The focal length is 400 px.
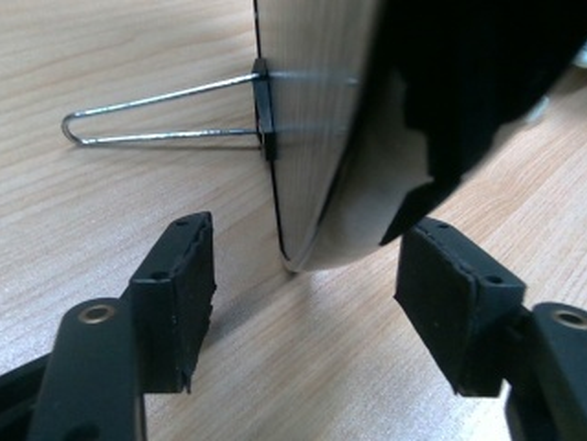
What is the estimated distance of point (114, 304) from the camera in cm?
6.6

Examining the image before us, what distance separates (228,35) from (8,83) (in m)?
0.106

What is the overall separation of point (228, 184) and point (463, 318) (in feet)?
0.312

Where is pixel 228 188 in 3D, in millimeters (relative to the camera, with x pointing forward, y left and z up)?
(144, 24, 12)

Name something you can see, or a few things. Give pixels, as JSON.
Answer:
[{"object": "wire stand", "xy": [158, 114]}]

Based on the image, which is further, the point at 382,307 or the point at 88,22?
the point at 88,22

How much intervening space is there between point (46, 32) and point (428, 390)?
0.215 meters

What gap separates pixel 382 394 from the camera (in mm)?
111

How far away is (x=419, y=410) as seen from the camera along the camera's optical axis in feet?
0.362

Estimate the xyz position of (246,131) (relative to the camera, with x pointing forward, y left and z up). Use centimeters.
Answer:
(16.2, 1.9, 3.6)

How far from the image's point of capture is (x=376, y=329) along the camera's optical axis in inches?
4.82

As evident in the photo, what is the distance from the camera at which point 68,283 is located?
0.361 ft

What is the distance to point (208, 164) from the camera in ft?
0.489

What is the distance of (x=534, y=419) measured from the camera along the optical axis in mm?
65

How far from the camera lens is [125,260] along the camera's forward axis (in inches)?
4.67

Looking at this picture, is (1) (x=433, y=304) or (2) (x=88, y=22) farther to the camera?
(2) (x=88, y=22)

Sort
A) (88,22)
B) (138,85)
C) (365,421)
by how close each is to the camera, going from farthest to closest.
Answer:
(88,22) → (138,85) → (365,421)

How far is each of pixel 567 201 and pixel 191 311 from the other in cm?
17.3
